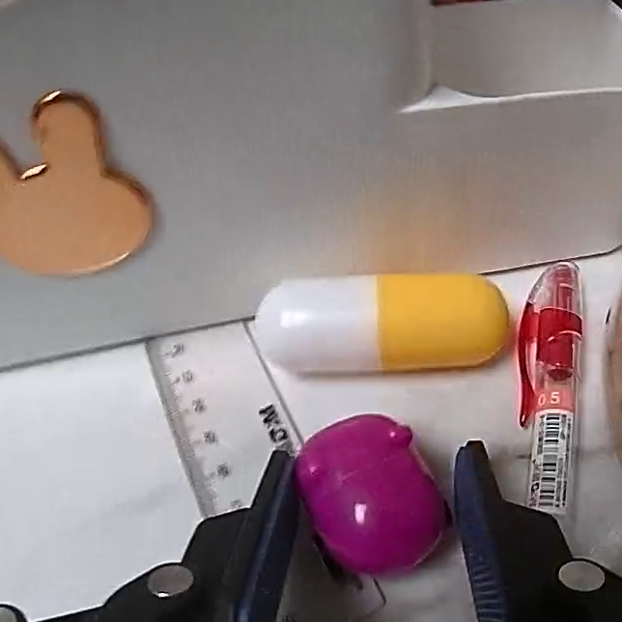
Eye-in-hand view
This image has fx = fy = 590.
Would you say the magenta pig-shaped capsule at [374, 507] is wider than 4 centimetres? no
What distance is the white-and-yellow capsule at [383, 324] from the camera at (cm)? 13.0 centimetres or so.
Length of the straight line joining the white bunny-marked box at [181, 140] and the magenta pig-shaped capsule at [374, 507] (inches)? I get 3.1 inches.
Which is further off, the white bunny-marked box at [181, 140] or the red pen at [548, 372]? The red pen is the more distant one.
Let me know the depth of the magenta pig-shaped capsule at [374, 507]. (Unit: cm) Depth: 10.7 centimetres.
